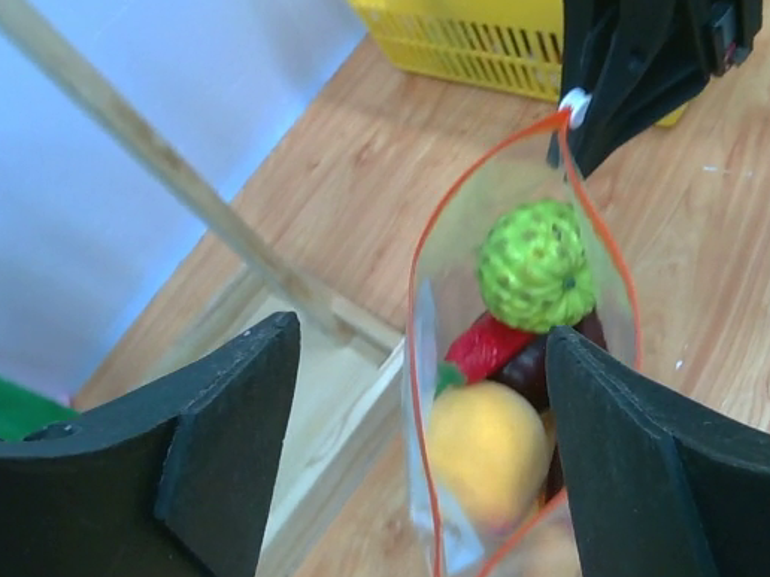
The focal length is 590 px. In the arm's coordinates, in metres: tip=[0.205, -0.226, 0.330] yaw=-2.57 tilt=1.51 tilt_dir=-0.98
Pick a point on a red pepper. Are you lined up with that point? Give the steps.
Red pepper: pixel (488, 343)
Going straight down, the gripper lands at: (603, 553)
Offset right in the picture ~ -0.037 m
Offset up in the picture ~ 0.101 m
Picture right, in the arm's axes = (cos(yaw), sin(yaw)) = (cos(-2.57), sin(-2.57)) = (-0.841, -0.541)
Picture up, in the arm's axes = (-sin(yaw), cos(yaw)) = (0.541, -0.841)
Move = offset right * picture right + offset up * picture up = -0.037 * (-0.841, -0.541) + 0.101 * (0.541, -0.841) = (0.086, -0.065) m
Goal = tip + move = (0.205, -0.226) + (0.086, -0.065) = (0.291, -0.291) m
Length of the move = sqrt(0.086**2 + (-0.065)**2) = 0.108 m
Lined up (within 0.02 m)? 0.108 >= 0.02, so no
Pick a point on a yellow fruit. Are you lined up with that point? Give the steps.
Yellow fruit: pixel (488, 446)
Going straight down, the gripper lands at: (603, 553)
Offset right in the picture ~ -0.040 m
Offset up in the picture ~ 0.036 m
Picture right, in the arm's axes = (cos(yaw), sin(yaw)) = (cos(-2.57), sin(-2.57)) = (-0.841, -0.541)
Picture up, in the arm's axes = (-sin(yaw), cos(yaw)) = (0.541, -0.841)
Move = offset right * picture right + offset up * picture up = -0.040 * (-0.841, -0.541) + 0.036 * (0.541, -0.841) = (0.053, -0.009) m
Goal = tip + move = (0.205, -0.226) + (0.053, -0.009) = (0.258, -0.235) m
Length of the move = sqrt(0.053**2 + (-0.009)**2) = 0.054 m
Lined up (within 0.02 m)? 0.054 >= 0.02, so no
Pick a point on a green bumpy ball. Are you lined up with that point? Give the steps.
Green bumpy ball: pixel (534, 275)
Going straight down, the gripper lands at: (603, 553)
Offset right in the picture ~ 0.008 m (as if seen from straight overhead; perspective puts the point's pixel left of the landing spot)
Offset up in the picture ~ 0.101 m
Picture right, in the arm's axes = (cos(yaw), sin(yaw)) = (cos(-2.57), sin(-2.57)) = (-0.841, -0.541)
Picture up, in the arm's axes = (-sin(yaw), cos(yaw)) = (0.541, -0.841)
Move = offset right * picture right + offset up * picture up = 0.008 * (-0.841, -0.541) + 0.101 * (0.541, -0.841) = (0.048, -0.089) m
Goal = tip + move = (0.205, -0.226) + (0.048, -0.089) = (0.253, -0.315) m
Length of the move = sqrt(0.048**2 + (-0.089)**2) = 0.101 m
Lined up (within 0.02 m)? 0.101 >= 0.02, so no
